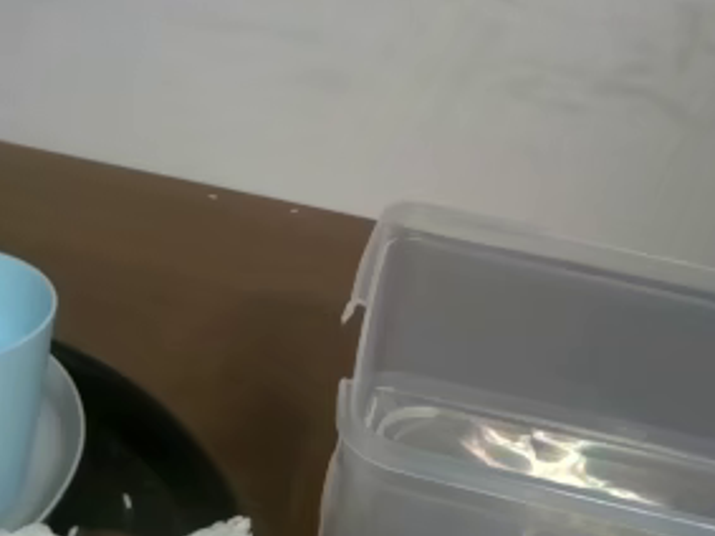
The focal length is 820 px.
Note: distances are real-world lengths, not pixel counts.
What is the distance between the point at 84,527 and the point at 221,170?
1.199ft

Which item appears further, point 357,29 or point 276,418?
point 357,29

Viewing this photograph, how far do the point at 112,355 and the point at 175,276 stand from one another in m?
0.10

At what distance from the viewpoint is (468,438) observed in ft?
1.33

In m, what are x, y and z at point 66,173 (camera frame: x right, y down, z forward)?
(-0.217, -0.070, 0.605)

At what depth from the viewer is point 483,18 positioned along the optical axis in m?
0.56

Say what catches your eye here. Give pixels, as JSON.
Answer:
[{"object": "clear tub", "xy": [703, 458]}]

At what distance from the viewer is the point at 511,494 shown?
0.22 metres

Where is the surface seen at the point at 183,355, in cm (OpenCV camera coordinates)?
(-9.2, 4.6, 42.7)

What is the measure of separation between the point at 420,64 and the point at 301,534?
35.7 centimetres

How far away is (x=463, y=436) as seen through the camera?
1.332ft

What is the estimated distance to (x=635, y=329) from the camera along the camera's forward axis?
1.311ft

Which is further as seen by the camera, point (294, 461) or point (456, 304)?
point (456, 304)

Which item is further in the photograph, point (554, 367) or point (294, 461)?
point (554, 367)

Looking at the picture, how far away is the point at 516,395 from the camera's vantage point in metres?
0.43

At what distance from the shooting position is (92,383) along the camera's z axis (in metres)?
0.36

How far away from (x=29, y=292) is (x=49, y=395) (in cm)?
7.7

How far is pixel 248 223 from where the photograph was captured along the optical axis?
23.07 inches
